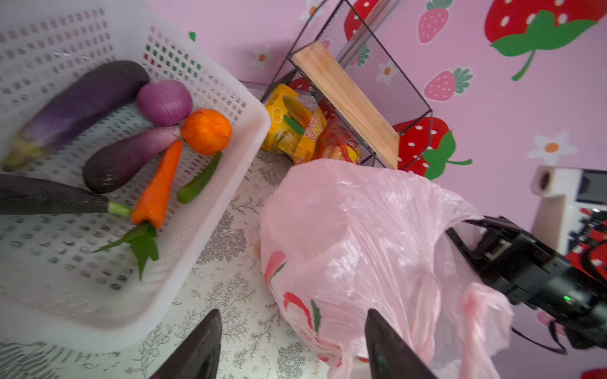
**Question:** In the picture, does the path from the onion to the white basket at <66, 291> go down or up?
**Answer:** down

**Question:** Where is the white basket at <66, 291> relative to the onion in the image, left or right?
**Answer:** left

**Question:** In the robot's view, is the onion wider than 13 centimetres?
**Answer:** No

